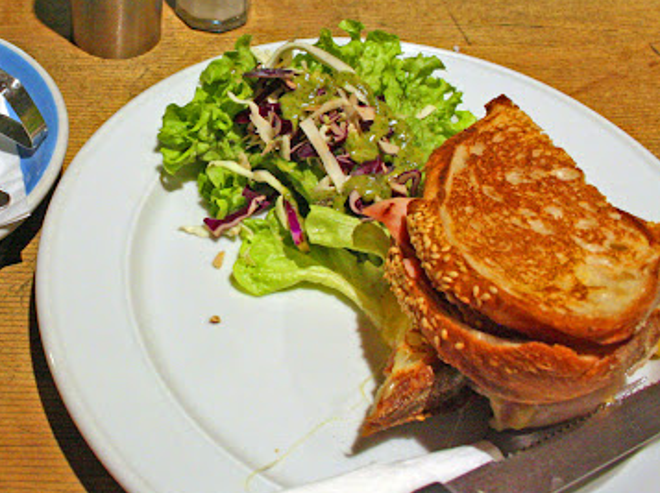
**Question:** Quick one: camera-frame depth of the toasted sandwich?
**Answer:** 392 mm

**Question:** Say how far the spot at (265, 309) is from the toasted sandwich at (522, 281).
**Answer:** 100 mm

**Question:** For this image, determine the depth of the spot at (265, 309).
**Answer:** 426 mm

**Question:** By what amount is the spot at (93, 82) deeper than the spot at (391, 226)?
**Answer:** 115 mm

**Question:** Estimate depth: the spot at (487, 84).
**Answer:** 515 mm

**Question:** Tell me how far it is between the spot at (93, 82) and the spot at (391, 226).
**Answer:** 184 mm

